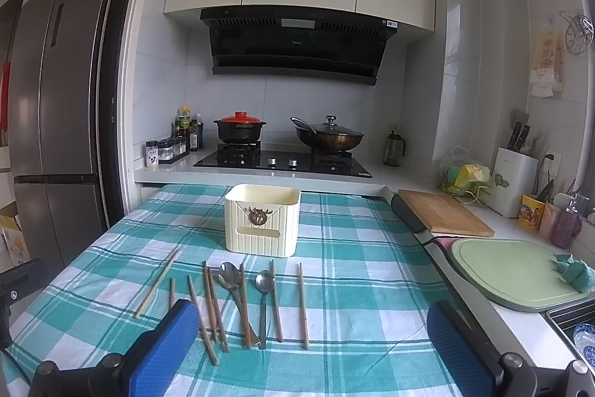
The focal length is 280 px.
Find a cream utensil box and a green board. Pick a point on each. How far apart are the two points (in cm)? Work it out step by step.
Cream utensil box: pixel (260, 215), depth ≈ 57.8 cm
Green board: pixel (515, 274), depth ≈ 46.8 cm
Difference in the image plane ≈ 56.0 cm
Depth difference = 57.8 - 46.8 = 11.0 cm
Distance = √(difference in the image plane² + depth difference²) = √(56.0² + 11.0²) = 57.1 cm
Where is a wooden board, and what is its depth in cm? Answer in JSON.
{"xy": [440, 213], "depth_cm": 75.6}
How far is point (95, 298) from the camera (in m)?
0.389
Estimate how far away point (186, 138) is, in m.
1.329
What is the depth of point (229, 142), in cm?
122.8
